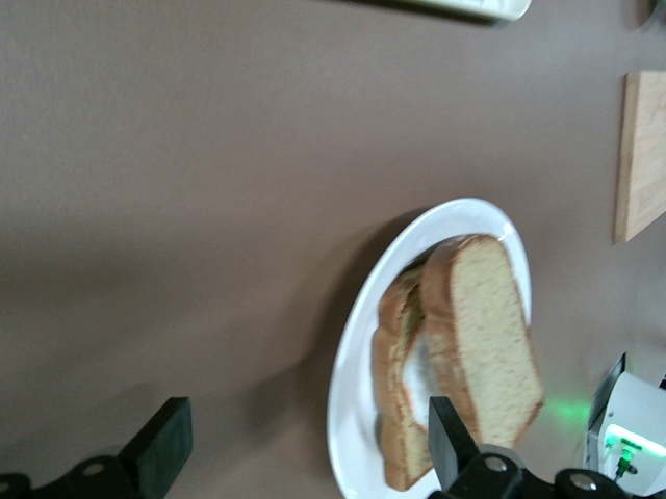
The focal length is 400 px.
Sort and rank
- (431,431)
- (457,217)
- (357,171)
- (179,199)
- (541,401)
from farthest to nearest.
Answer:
(541,401), (457,217), (357,171), (179,199), (431,431)

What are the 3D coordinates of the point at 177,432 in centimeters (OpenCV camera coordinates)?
(-5.4, 6.1, 13.7)

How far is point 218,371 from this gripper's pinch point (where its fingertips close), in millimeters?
56

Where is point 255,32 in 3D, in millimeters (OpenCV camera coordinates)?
(-37, -102, 184)

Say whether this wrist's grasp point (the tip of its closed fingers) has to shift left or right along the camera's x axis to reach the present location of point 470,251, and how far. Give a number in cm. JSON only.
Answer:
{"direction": "right", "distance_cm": 9.2}

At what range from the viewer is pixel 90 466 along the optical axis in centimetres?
10.2

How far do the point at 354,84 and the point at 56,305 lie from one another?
18.0cm

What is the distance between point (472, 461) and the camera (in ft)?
0.35

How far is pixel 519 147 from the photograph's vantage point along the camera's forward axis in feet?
1.20

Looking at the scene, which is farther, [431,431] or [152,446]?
[431,431]

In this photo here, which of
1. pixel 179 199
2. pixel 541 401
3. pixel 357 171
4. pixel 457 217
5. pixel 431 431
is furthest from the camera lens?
pixel 541 401

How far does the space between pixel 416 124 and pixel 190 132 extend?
154 mm

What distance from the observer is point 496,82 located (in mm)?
325

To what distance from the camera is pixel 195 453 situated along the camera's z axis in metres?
0.19

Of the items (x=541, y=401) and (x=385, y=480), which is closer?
(x=385, y=480)

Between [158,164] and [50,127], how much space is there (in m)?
0.04

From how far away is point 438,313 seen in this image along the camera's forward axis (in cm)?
22.3

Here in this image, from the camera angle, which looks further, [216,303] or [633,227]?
[633,227]

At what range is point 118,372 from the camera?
16.4cm

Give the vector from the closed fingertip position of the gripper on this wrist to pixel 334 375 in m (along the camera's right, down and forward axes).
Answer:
(0.009, -0.002, 0.036)

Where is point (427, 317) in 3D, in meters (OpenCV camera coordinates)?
(0.051, 0.036, 0.227)

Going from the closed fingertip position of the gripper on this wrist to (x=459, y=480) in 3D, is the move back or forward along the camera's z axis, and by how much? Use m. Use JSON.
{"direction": "back", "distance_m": 0.067}

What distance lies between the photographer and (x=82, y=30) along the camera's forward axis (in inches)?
5.58

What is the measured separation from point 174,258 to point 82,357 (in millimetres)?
51

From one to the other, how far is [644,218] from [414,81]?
0.59m

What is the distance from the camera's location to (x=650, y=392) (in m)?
0.66

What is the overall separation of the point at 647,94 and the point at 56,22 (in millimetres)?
701
